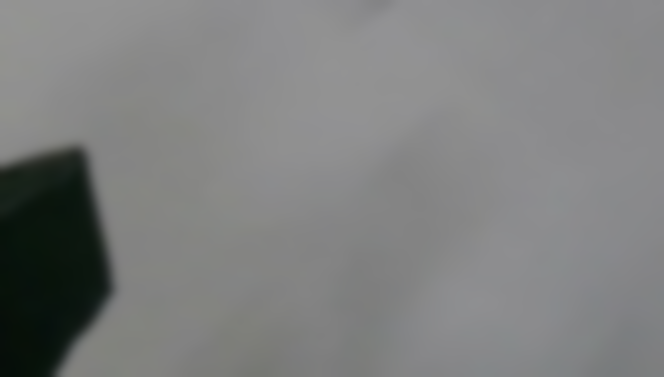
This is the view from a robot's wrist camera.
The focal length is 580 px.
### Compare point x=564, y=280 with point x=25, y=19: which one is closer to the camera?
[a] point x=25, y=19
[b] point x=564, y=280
b

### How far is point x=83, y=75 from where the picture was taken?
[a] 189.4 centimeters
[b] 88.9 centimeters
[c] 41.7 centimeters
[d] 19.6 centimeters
d

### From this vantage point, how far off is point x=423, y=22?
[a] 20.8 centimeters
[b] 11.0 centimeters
a

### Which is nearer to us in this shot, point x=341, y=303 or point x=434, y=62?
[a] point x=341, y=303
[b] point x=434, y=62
a

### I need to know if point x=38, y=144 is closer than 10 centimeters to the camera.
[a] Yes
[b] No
b

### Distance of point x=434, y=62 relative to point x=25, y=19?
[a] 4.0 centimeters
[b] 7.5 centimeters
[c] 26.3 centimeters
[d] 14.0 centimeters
d

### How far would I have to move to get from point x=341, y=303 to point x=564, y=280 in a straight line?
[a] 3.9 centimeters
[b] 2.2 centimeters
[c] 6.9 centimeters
c

